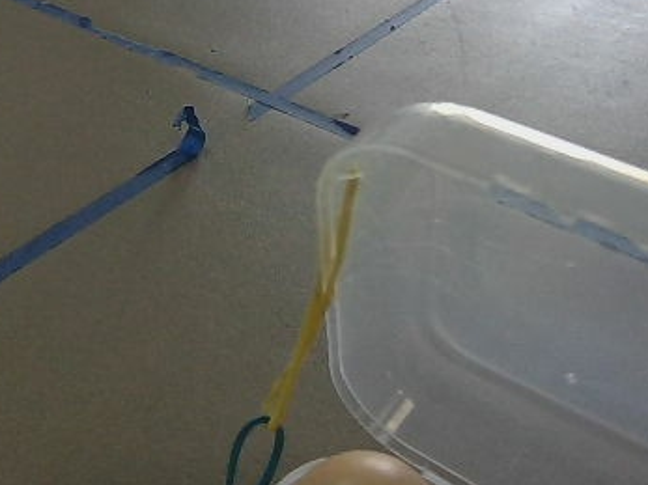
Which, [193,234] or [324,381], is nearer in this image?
[324,381]

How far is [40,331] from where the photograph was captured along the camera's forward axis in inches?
12.06

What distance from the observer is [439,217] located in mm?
226

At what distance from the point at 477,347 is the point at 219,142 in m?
0.199

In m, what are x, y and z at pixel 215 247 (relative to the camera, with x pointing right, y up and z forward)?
(-0.042, -0.002, 0.345)

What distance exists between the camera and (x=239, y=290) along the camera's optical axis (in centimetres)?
32.6

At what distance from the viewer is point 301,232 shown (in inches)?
13.94

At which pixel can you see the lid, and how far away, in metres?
(602,347), 0.238 metres

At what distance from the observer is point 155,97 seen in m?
0.433

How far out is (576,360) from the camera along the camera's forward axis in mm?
242

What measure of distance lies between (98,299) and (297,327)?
0.073 m

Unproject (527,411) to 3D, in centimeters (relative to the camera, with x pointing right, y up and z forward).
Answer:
(6.2, -5.2, 26.9)

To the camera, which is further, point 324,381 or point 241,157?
point 241,157

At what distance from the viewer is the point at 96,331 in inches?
12.10

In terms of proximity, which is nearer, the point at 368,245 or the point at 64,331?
the point at 368,245

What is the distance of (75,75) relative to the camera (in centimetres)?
44.7

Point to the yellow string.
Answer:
(314, 310)

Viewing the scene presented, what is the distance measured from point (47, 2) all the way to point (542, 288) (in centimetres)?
39.1
